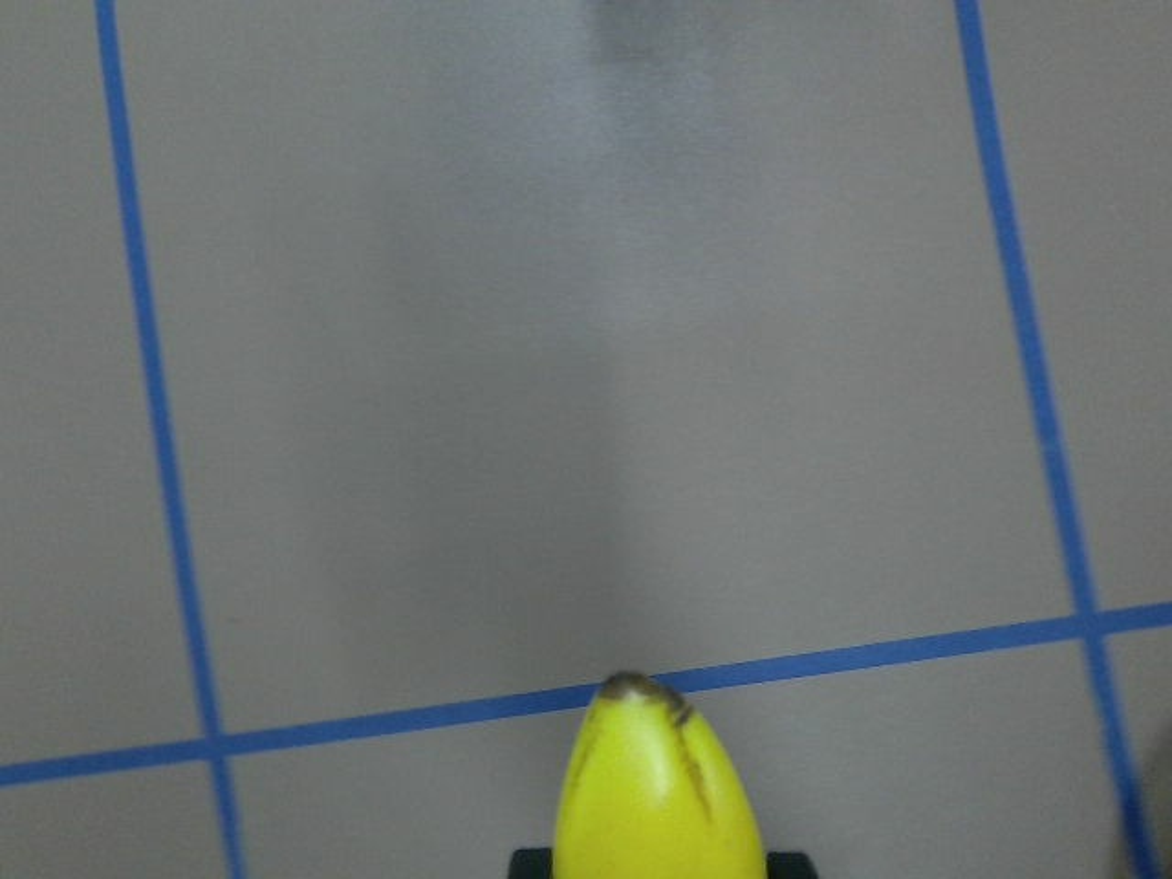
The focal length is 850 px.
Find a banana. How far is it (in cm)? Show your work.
Pixel: (652, 806)
Edge pixels: (566, 775), (737, 775)
Span in the image = 737 - 566 = 171 px
Physical span ≈ 4.2 cm
Distance = focal length · physical span / span in the image = 850 · 4.2 / 171 = 20.9 cm
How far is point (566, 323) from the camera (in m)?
0.388
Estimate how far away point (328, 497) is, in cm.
39.7
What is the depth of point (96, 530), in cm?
40.7
